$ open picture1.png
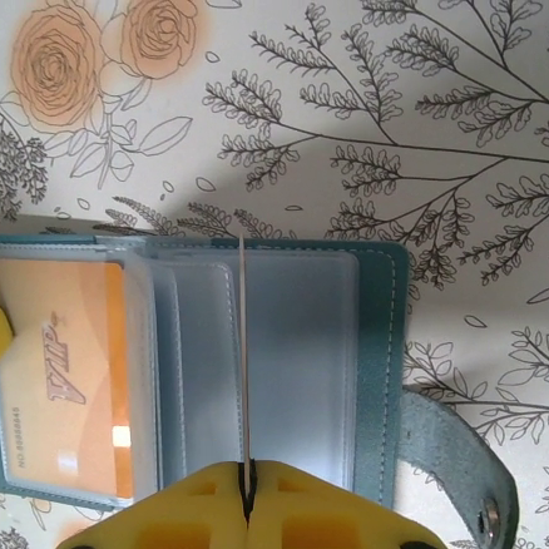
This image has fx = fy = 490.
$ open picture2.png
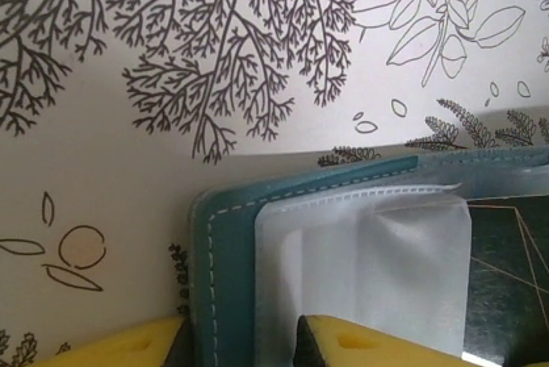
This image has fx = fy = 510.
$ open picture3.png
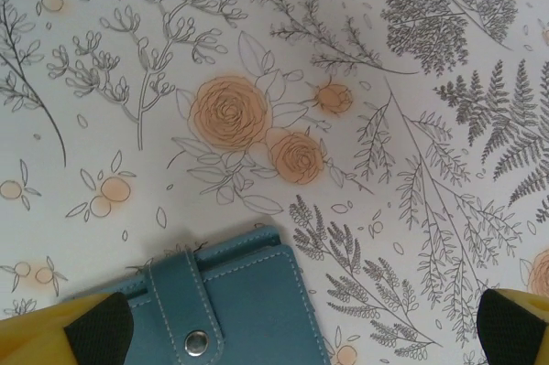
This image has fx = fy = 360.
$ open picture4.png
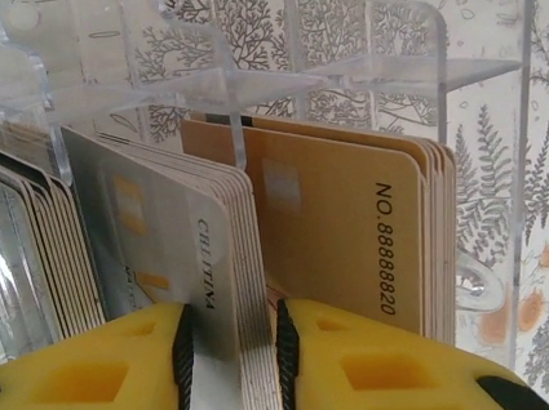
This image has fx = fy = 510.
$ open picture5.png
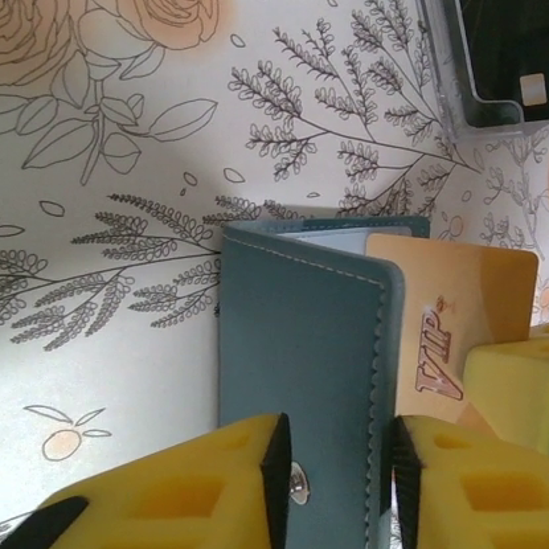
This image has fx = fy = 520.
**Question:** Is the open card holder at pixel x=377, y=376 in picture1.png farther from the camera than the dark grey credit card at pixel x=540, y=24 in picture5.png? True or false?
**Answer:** false

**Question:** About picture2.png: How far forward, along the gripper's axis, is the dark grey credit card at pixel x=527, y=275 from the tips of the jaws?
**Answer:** approx. 0.025 meters

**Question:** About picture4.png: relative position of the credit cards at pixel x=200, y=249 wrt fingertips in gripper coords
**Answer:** left 0.006 meters, then up 0.018 meters, then back 0.001 meters

